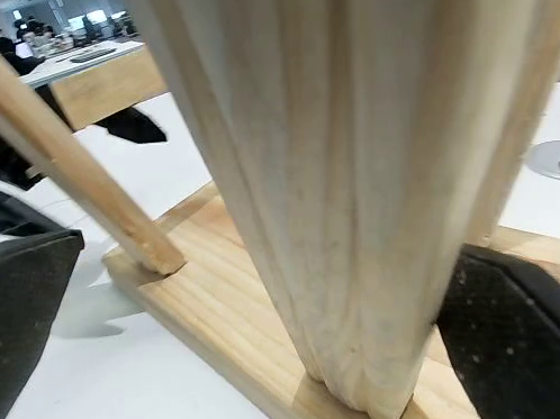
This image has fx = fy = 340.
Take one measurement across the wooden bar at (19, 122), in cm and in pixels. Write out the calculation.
True size ≈ 2.5 cm
Endpoints: (4, 138), (42, 101)
Size in the image = √((42 - 4)² + (138 - 101)²) = 53 px
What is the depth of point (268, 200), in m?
0.06
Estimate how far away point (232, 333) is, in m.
0.18
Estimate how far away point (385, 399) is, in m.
0.10
